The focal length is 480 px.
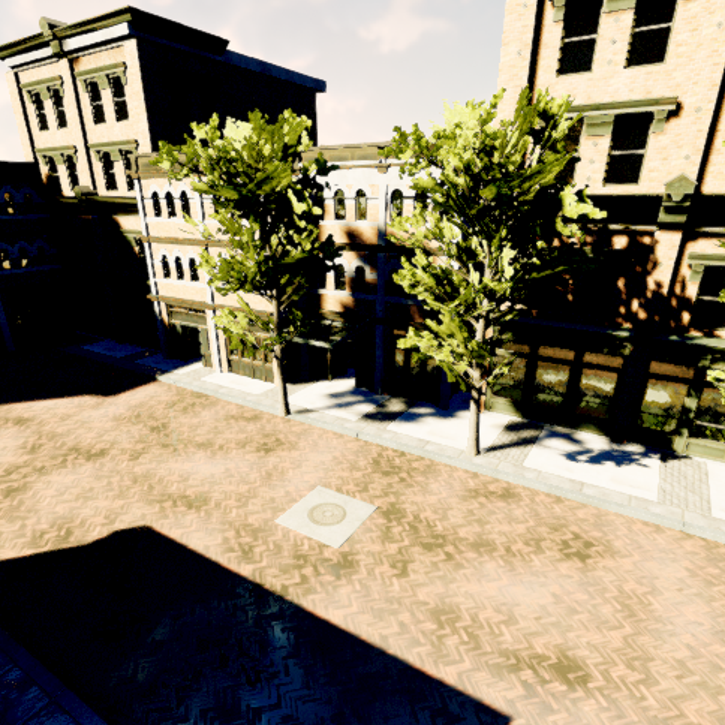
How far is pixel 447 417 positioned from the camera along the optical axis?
18.7m

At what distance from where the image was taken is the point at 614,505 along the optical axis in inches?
521

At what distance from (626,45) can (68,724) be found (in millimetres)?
20257

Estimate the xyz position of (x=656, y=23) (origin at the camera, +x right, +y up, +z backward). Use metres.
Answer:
(7.89, 9.04, -13.98)

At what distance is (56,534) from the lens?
39.1 ft

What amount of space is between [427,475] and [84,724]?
10.4 metres

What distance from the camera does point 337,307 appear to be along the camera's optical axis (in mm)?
20929

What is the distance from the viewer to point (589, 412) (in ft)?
57.0

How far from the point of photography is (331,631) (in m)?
9.22

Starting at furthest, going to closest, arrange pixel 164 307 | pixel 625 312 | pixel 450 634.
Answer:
pixel 164 307
pixel 625 312
pixel 450 634

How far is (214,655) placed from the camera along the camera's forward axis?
863cm

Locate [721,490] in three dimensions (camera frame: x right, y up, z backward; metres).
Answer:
(10.49, -3.80, -14.06)

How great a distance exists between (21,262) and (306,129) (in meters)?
21.1

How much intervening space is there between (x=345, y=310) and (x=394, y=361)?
120 inches

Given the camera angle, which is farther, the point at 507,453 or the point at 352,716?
the point at 507,453

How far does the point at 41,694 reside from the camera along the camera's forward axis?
768cm

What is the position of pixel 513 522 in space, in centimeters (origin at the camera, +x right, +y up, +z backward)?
(405, -434, -1271)

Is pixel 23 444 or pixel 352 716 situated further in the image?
pixel 23 444

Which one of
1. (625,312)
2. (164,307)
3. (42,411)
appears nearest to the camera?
(625,312)

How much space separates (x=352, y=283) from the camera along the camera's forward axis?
20.2 meters

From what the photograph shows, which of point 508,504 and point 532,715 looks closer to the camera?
point 532,715

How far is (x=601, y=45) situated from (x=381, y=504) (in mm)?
14417

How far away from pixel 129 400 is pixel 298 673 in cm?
1551
